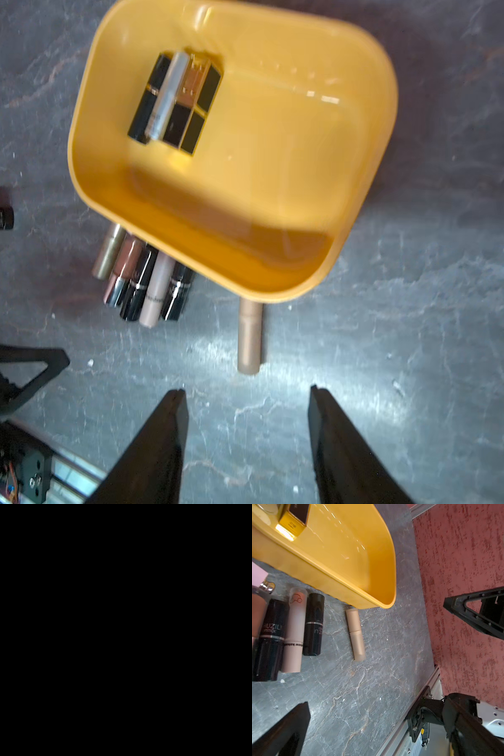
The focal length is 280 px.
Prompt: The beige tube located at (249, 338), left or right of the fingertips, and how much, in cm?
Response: 0.3 cm right

